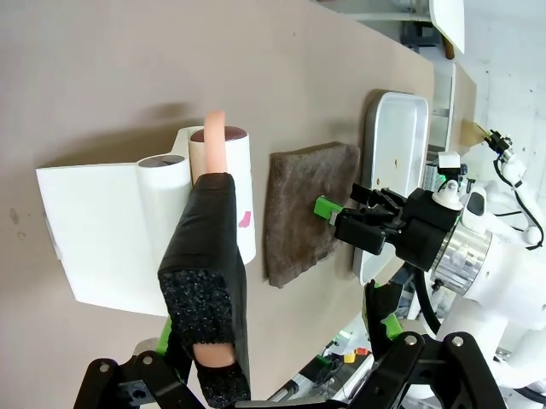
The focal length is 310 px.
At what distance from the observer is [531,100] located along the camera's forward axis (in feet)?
8.179

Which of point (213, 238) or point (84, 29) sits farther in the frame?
point (84, 29)

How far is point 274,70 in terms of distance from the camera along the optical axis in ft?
0.938

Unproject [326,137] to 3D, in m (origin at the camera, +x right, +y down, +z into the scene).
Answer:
(0.062, -0.109, 0.390)

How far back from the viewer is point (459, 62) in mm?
2999

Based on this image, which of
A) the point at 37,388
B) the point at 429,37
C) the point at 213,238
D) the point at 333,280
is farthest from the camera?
the point at 429,37

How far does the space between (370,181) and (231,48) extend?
322 millimetres

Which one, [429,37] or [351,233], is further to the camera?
[429,37]

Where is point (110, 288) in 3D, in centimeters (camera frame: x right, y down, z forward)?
(-11.3, 4.6, 18.2)

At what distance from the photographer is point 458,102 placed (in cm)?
166.5

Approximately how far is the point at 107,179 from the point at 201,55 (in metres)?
0.136

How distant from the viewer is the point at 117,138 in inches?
7.53

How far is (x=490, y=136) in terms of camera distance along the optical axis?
168.7 cm

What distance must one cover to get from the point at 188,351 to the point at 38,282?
0.153 meters

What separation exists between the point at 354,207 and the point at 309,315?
196 millimetres

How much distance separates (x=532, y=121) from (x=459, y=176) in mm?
3716

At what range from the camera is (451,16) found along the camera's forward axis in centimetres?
82.3

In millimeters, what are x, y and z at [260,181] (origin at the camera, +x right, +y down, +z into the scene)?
(-19, -41, 319)

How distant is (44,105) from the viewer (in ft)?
0.470

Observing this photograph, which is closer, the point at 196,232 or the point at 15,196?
the point at 196,232

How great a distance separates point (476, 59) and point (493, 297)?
391.5 cm

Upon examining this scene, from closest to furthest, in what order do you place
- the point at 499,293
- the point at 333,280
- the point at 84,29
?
the point at 84,29
the point at 499,293
the point at 333,280

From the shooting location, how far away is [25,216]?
0.152 m
